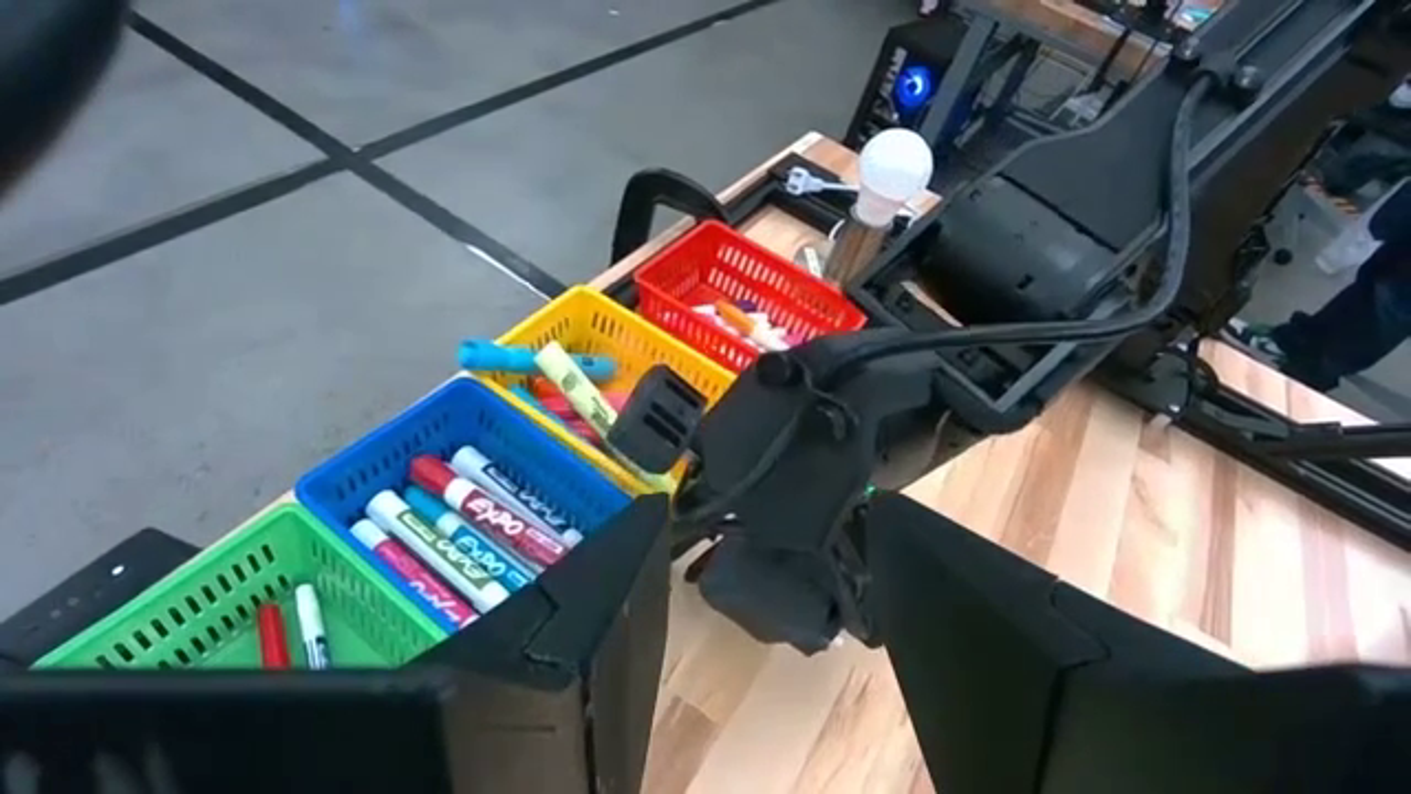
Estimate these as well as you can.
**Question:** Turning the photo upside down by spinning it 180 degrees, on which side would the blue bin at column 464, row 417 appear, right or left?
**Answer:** right

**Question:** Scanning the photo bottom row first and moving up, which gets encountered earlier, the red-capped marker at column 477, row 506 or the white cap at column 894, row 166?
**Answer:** the red-capped marker

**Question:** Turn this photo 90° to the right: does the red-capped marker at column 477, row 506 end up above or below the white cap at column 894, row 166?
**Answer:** above

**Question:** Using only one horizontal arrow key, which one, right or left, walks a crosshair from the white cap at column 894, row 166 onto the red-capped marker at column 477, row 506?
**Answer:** left

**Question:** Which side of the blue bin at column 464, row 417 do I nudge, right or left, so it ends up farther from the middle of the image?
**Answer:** right

